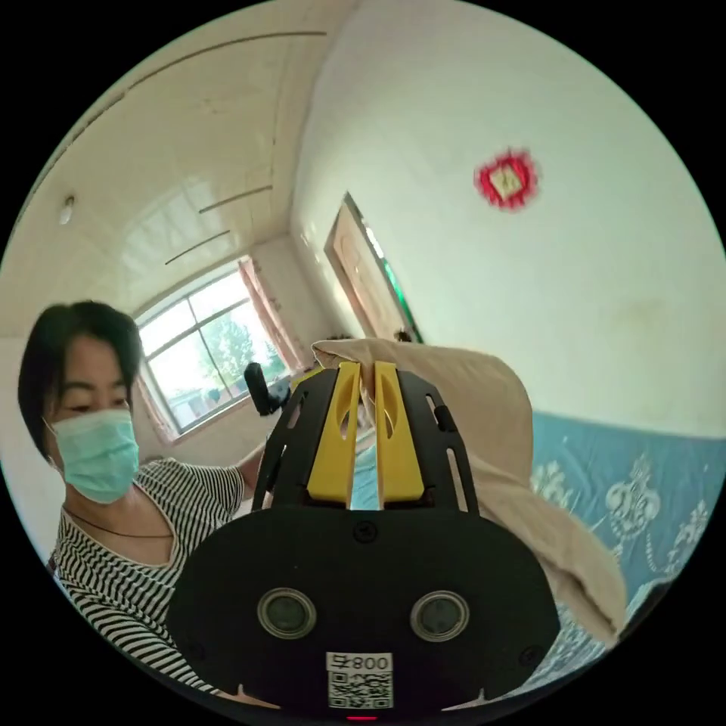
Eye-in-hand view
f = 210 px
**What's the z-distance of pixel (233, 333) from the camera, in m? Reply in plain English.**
The camera sees pixel (233, 333) at a depth of 3.23 m.

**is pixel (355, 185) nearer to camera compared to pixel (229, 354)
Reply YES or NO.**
YES.

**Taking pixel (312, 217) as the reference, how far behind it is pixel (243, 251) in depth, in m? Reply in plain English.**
Seen from the camera, pixel (243, 251) lies further off than pixel (312, 217) by about 0.92 m.

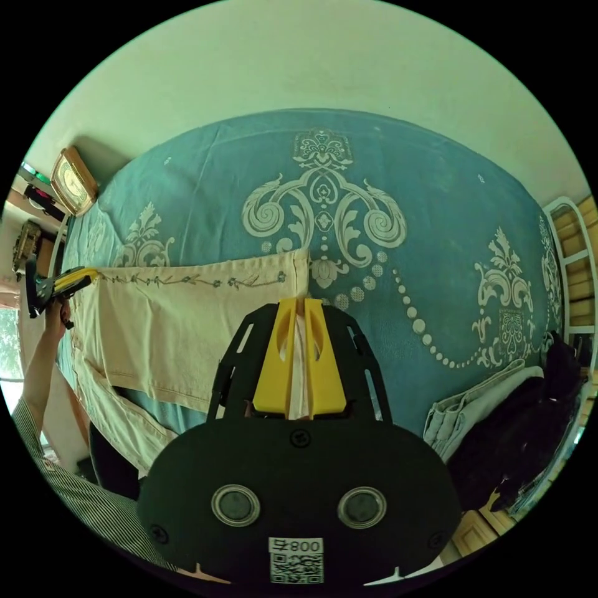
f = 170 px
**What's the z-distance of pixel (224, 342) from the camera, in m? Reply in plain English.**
The camera sees pixel (224, 342) at a depth of 0.22 m.

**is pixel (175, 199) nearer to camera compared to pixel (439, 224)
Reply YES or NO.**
NO.

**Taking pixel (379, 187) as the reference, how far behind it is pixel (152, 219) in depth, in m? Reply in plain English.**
Seen from the camera, pixel (152, 219) lies further off than pixel (379, 187) by about 0.04 m.

